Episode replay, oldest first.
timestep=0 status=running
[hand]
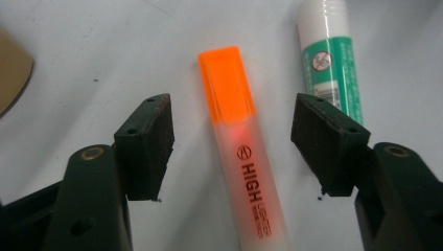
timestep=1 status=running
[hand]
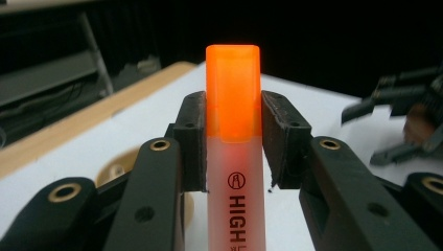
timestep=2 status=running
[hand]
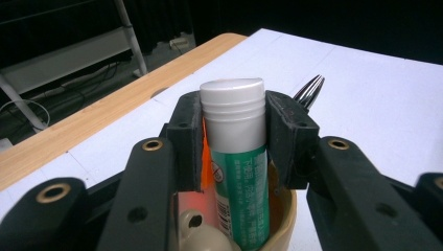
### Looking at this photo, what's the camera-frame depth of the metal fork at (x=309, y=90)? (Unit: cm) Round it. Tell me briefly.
Roughly 11 centimetres from the viewpoint.

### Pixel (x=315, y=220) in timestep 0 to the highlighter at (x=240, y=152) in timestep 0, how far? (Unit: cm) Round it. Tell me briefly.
Close to 6 centimetres.

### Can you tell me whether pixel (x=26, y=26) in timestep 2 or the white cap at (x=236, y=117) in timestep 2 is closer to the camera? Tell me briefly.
The white cap at (x=236, y=117) in timestep 2, it seems.

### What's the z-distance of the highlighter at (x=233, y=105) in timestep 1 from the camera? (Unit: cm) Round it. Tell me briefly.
10 centimetres.

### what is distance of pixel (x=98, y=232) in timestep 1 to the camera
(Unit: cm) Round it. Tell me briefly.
Depth: 6 centimetres.

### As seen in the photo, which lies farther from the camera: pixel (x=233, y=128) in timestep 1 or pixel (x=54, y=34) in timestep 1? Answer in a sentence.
Pixel (x=54, y=34) in timestep 1, it's more distant.

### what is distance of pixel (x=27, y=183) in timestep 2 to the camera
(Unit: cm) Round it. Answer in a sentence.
I'd say 22 centimetres.

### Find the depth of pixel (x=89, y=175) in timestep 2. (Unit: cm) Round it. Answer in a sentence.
The depth is 23 centimetres.

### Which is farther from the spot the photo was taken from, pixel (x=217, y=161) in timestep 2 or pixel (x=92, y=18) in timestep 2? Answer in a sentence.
That's pixel (x=92, y=18) in timestep 2.

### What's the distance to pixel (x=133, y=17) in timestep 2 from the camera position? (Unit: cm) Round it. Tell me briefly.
Roughly 180 centimetres from the viewpoint.

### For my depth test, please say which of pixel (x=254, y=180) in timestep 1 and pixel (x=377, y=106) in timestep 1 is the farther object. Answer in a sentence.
Pixel (x=377, y=106) in timestep 1 is further.

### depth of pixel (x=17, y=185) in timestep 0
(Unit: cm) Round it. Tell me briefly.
12 centimetres.

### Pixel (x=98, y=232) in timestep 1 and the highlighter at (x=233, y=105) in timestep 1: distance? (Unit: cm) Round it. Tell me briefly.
Somewhere around 7 centimetres.

